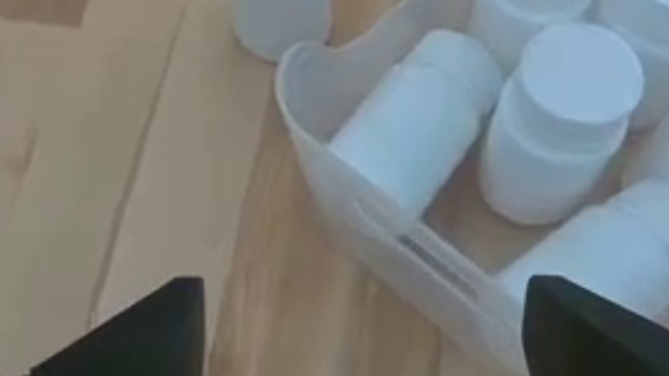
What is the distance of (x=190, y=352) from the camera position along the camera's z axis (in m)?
0.094

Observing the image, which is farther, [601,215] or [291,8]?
[291,8]

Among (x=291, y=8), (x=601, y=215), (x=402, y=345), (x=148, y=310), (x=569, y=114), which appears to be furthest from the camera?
(x=291, y=8)

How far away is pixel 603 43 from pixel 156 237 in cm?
16.8

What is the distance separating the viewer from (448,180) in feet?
0.988

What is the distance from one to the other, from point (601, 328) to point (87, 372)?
0.177 ft

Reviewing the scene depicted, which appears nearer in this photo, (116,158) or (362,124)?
(362,124)

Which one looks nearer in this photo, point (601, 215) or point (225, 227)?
point (601, 215)

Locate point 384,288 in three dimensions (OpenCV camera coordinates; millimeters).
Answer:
(17, 36, 287)

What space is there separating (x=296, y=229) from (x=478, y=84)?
84 millimetres

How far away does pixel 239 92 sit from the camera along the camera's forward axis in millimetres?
323

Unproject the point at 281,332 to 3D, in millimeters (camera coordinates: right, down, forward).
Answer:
(-19, 50, 279)

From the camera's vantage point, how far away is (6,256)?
0.953 ft

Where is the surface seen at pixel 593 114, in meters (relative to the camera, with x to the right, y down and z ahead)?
(0.074, -0.021, 0.233)

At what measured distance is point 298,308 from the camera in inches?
11.16

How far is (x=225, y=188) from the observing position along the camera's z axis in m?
0.304

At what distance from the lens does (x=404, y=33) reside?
313 mm

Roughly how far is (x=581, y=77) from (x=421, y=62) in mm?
61

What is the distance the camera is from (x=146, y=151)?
311 mm

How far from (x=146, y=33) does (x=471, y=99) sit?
5.68 inches

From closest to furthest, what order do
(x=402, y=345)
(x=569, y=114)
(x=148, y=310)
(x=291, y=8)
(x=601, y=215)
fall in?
(x=148, y=310) → (x=569, y=114) → (x=601, y=215) → (x=402, y=345) → (x=291, y=8)

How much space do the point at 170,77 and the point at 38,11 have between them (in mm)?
71

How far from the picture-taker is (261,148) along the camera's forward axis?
12.27 inches
